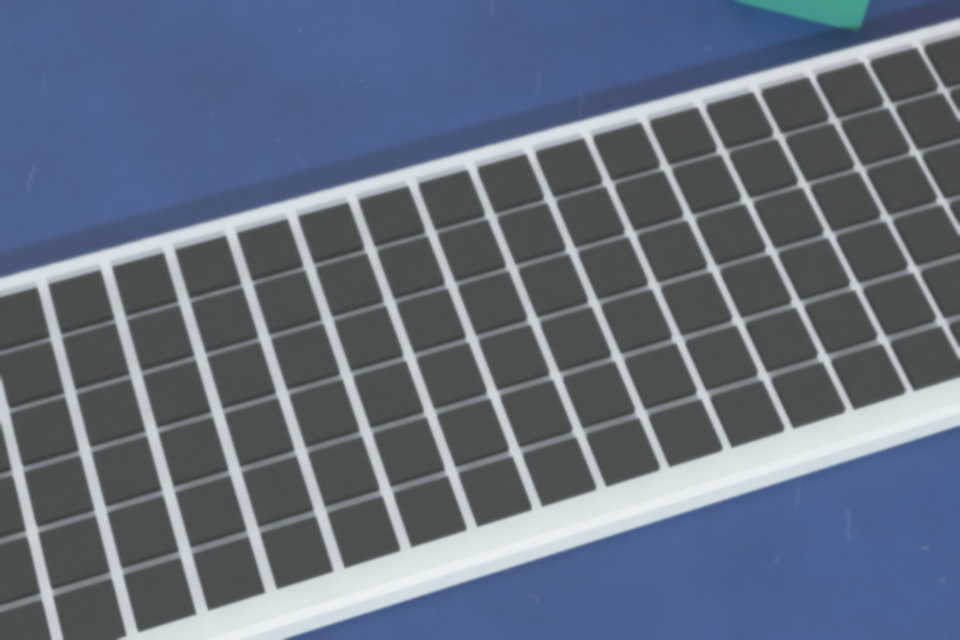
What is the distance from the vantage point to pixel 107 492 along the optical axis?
482mm

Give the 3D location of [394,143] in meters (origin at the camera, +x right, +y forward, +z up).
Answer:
(-0.027, 0.561, 0.056)

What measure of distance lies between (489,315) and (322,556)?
88mm

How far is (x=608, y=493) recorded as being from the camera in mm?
488

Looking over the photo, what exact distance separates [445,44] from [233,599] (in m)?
0.208

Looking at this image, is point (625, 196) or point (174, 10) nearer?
point (625, 196)

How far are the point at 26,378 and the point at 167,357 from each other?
0.131 ft

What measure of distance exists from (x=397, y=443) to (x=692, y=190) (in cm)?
12.3

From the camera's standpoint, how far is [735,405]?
1.637 ft

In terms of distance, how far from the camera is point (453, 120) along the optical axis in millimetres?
566

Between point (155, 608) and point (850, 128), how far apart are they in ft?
0.841

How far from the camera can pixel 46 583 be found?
0.472 m

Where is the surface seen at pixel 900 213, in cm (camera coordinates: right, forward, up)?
(12.8, 53.5, 3.2)

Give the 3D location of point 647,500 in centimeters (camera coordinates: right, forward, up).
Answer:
(4.7, 48.7, -5.0)

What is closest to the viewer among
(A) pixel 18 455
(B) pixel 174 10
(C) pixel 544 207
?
(A) pixel 18 455

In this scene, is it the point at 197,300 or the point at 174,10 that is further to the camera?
the point at 174,10

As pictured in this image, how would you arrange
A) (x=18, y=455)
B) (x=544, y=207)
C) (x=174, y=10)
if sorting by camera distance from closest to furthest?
(x=18, y=455)
(x=544, y=207)
(x=174, y=10)

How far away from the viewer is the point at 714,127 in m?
0.549

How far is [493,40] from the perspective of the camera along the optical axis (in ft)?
1.909

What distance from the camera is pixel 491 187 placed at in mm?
533

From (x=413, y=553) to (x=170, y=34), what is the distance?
206mm

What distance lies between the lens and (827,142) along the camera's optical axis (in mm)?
544
